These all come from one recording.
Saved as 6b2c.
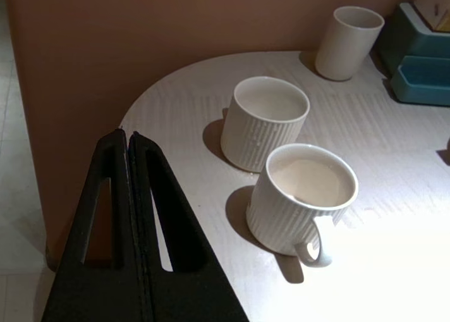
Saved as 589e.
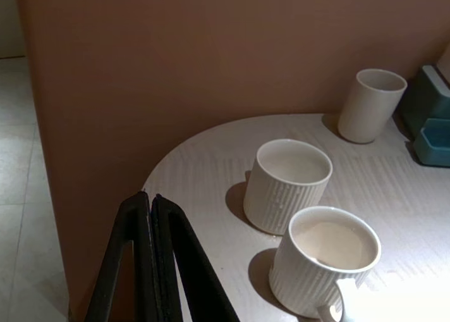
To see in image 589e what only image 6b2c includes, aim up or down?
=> down
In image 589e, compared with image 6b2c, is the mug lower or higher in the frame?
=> lower
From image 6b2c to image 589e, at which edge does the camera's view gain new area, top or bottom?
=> top
